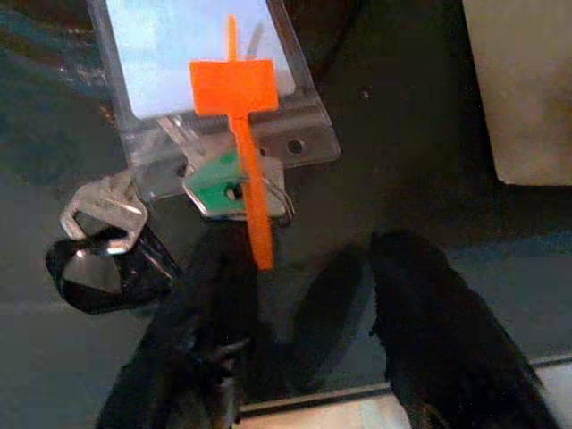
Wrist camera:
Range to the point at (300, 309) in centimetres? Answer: It's about 11.2 cm away.
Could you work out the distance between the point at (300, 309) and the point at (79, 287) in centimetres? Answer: Roughly 6.4 cm in a straight line.
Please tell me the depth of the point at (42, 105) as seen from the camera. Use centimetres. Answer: The depth is 11.9 cm.
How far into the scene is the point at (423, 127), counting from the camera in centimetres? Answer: The camera is 13.3 cm from the point at (423, 127).
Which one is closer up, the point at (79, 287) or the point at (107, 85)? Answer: That would be the point at (79, 287).
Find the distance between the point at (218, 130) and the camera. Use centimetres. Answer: Roughly 10.7 cm from the viewpoint.
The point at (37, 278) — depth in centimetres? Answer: It's roughly 10.7 cm from the lens.
